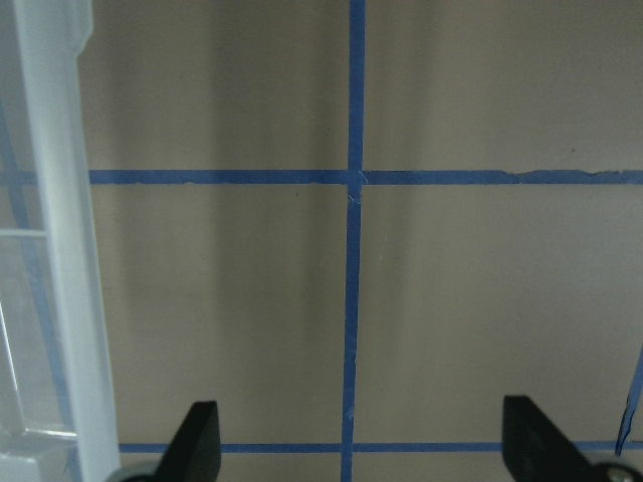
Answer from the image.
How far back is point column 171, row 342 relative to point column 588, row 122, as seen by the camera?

2.2 in

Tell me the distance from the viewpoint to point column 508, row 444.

5.5 in

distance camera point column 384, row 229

13.4 in

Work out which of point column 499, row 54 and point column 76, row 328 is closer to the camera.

Point column 76, row 328

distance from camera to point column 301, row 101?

12.2 in

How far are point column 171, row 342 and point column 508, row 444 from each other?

11.5 in

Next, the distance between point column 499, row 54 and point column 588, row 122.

3.1 in

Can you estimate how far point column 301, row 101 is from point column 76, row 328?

8.5 in

